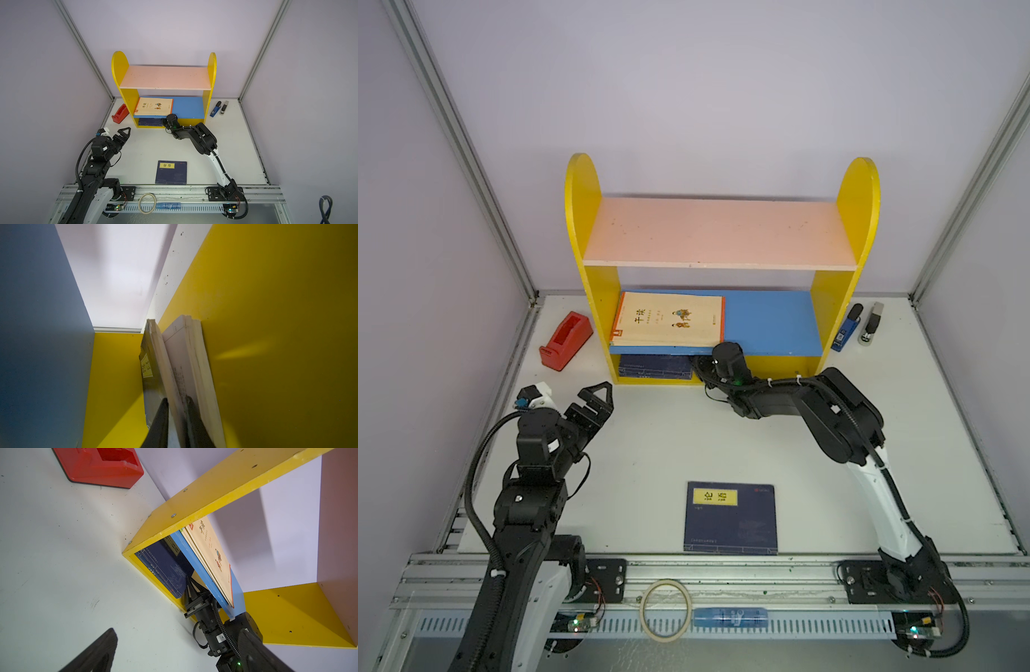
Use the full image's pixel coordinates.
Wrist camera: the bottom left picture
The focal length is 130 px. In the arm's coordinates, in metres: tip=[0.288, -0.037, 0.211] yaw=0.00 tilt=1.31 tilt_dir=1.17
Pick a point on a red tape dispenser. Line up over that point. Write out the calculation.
Red tape dispenser: at (100, 465)
Going straight down, the gripper lands at: (73, 646)
Gap right in the image ≈ -0.096 m, after correcting for the viewing angle (in raw pixels, the point is right of the landing spot)
Gap up in the image ≈ 0.254 m
Image right, in the arm's axes = (cos(yaw), sin(yaw)) = (cos(0.00), sin(0.00)) = (1.000, 0.000)
Image up, in the arm's axes = (-sin(yaw), cos(yaw)) = (0.000, 1.000)
Move = gap right × image right + gap up × image up = -0.096 × (1.000, 0.000) + 0.254 × (0.000, 1.000) = (-0.096, 0.254) m
Goal = tip + move = (0.288, -0.037) + (-0.096, 0.254) = (0.192, 0.217) m
Length of the move = √((-0.096)² + 0.254²) = 0.272 m
Lined up before the move (within 0.02 m)? 0.272 ≥ 0.02, so no
